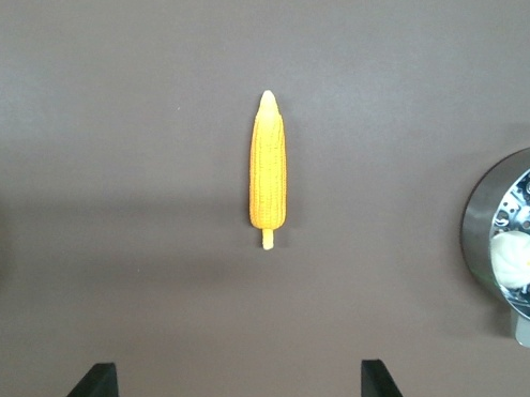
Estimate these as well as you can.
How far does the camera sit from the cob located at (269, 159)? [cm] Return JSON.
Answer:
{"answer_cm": 53.5}
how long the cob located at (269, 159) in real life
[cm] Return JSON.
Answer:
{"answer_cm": 20.9}
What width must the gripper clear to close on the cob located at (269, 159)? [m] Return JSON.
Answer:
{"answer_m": 0.048}
